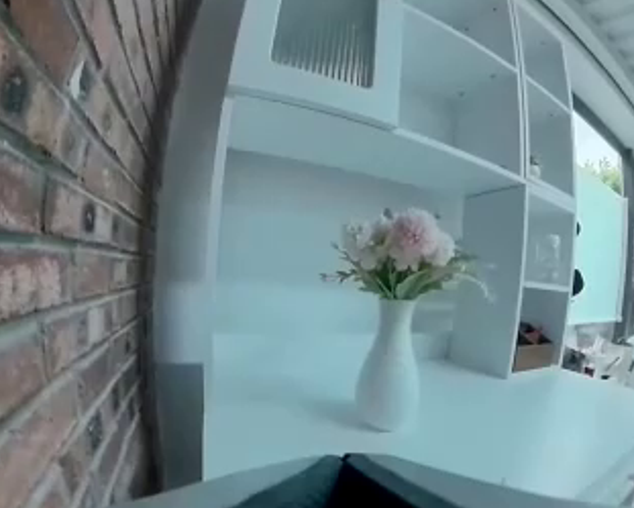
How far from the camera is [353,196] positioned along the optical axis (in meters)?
0.84

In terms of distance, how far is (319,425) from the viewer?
42.0 cm

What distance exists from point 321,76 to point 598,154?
313.9 centimetres

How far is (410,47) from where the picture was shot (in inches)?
27.75

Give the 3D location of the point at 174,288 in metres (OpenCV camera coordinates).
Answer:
(-0.345, 0.076, 0.712)

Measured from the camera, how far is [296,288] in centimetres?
79.0

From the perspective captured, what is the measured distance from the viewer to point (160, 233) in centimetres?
70.6

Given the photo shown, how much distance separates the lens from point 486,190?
792 mm

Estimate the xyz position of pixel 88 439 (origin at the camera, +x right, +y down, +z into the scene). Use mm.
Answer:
(-253, 189, 256)

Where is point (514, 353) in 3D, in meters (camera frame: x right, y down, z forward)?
(0.507, 0.244, 0.666)

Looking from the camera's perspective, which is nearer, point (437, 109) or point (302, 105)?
point (302, 105)

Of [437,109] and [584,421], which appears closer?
[584,421]

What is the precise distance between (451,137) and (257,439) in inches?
38.16

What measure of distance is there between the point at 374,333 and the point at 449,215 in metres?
0.45

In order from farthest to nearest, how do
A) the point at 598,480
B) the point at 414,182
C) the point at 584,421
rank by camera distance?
the point at 414,182 → the point at 584,421 → the point at 598,480

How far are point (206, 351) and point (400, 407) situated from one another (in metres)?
0.30

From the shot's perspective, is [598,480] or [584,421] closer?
[598,480]

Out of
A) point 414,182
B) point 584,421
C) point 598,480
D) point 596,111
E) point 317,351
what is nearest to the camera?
point 598,480

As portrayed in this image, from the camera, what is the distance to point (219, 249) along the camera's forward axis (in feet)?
2.41

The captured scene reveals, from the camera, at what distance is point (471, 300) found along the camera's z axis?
31.89 inches

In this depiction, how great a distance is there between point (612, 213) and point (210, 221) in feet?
11.11

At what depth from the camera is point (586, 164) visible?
2093 millimetres

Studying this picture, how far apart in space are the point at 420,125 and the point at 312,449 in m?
0.90
